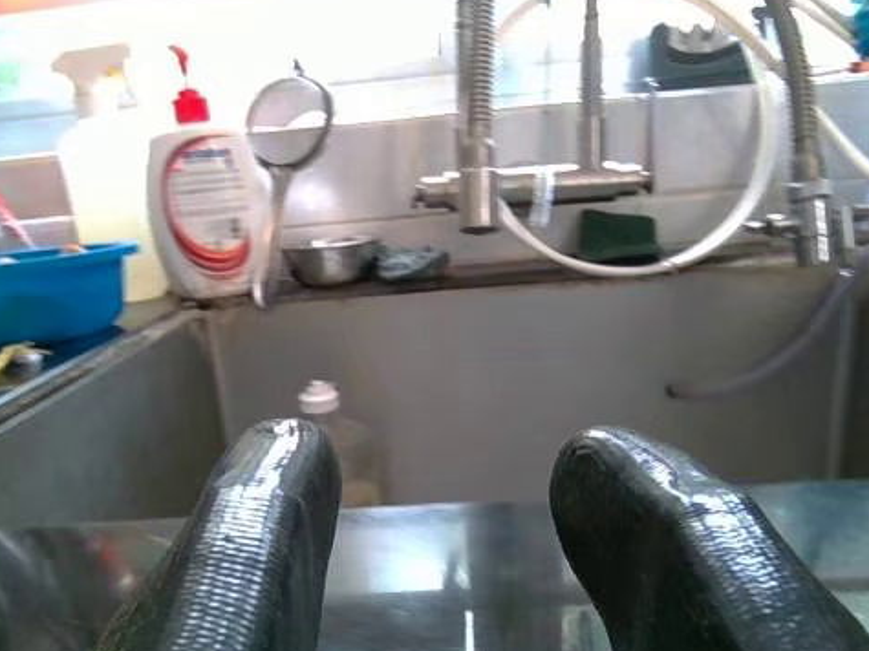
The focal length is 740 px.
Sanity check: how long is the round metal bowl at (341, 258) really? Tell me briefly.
Estimated 2.7 inches.
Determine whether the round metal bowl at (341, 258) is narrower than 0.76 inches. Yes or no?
no
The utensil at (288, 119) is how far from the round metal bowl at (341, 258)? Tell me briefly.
Straight line: 5.0 inches.
